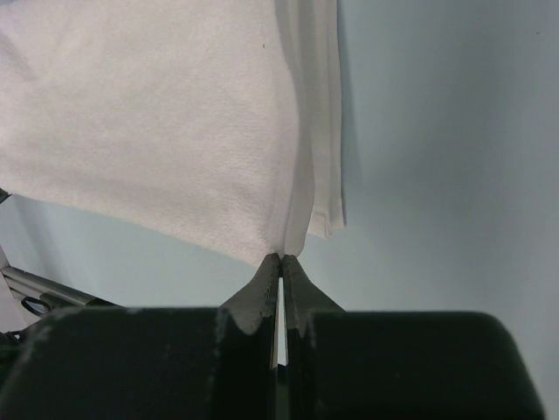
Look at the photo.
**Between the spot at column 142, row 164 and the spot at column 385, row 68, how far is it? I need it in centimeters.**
23.2 centimeters or so.

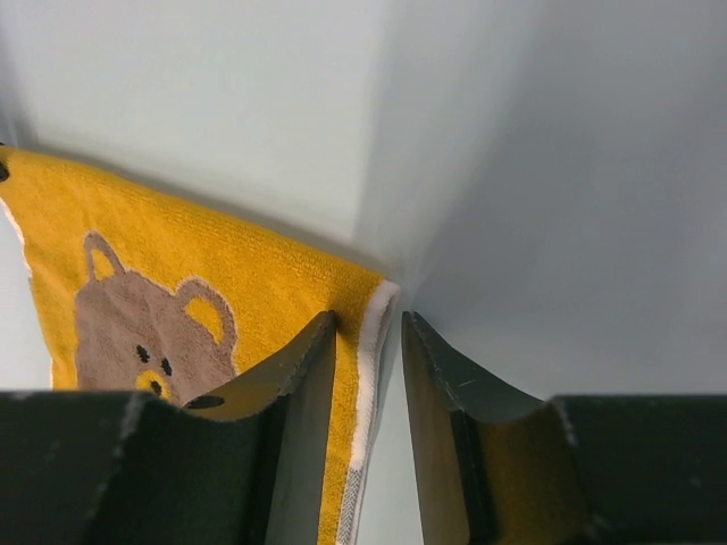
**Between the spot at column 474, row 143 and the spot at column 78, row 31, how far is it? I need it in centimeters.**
20.4 centimeters or so.

